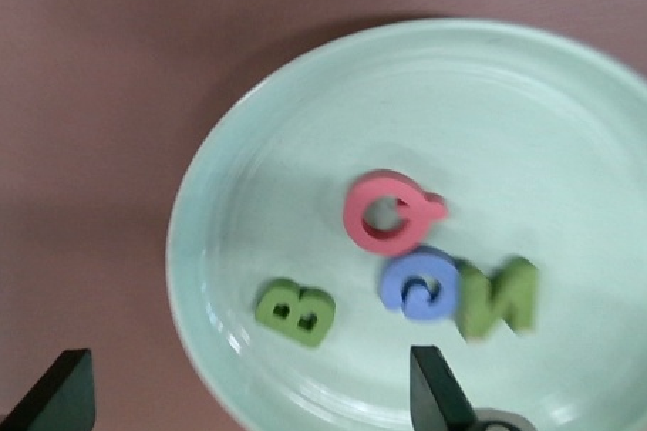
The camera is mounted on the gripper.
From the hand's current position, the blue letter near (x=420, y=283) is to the right.
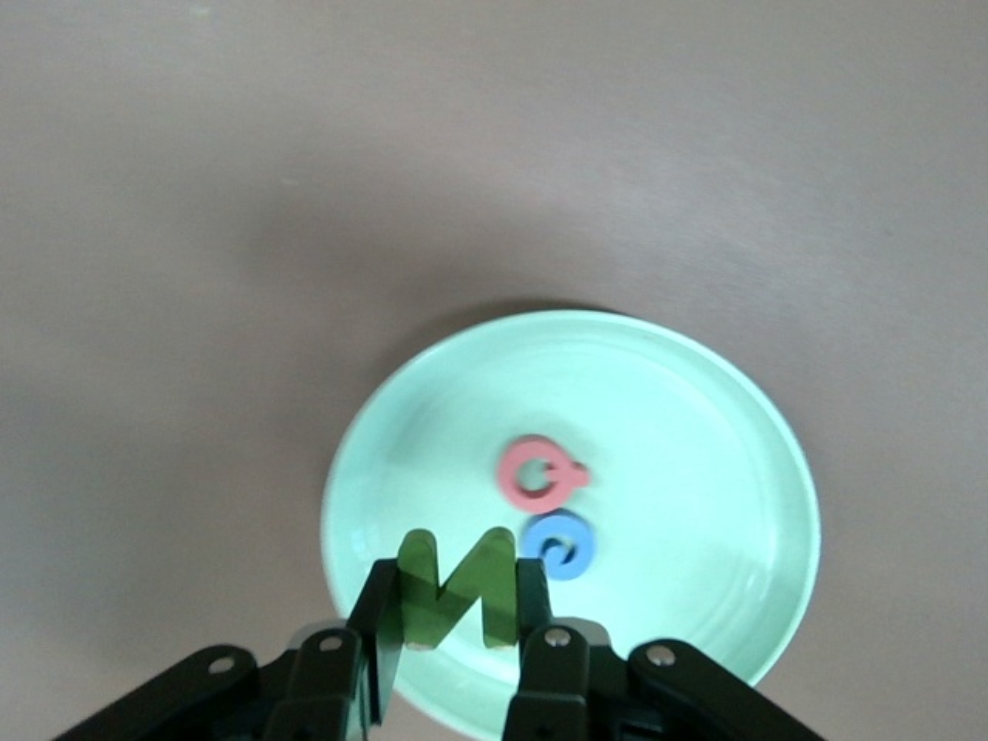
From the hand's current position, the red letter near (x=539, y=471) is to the right.
